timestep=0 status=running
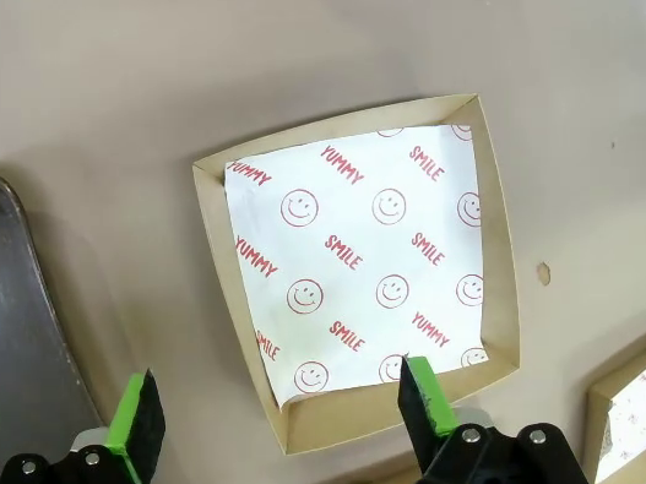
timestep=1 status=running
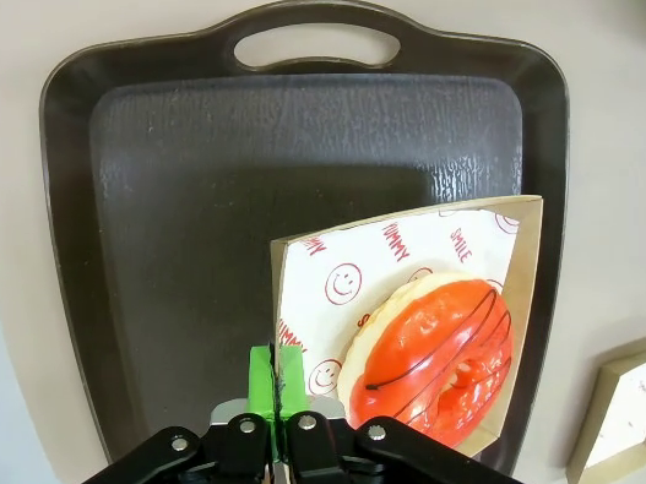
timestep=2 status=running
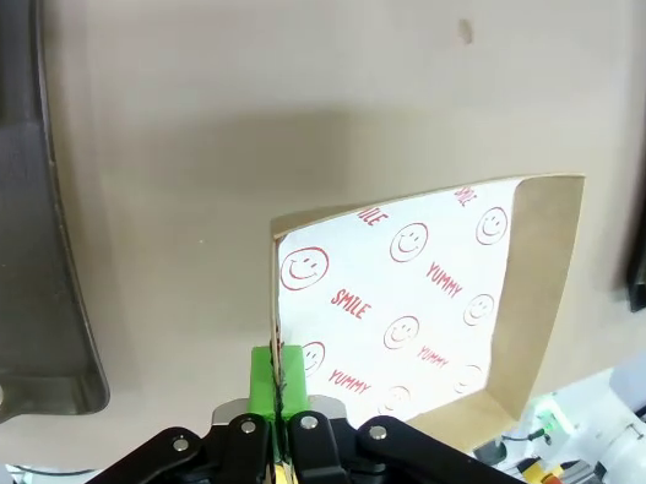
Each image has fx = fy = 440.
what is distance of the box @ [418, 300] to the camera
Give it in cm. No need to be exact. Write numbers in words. Eighteen centimetres
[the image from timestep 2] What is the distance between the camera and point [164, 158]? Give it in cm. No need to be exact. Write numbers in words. Twenty-five centimetres
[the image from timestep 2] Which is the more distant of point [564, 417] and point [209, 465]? Point [564, 417]
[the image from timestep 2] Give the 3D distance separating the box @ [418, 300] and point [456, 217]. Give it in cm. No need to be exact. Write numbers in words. Four centimetres
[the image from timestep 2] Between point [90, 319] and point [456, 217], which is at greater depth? Point [90, 319]
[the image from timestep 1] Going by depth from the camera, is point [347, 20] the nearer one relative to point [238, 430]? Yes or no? No
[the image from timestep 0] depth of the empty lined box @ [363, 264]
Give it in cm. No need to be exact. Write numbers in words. Twenty-two centimetres
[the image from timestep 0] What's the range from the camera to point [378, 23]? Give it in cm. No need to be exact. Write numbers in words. Twenty centimetres
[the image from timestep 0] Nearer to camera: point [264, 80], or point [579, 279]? Point [264, 80]
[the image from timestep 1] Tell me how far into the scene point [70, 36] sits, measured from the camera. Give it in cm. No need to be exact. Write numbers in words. Twenty centimetres
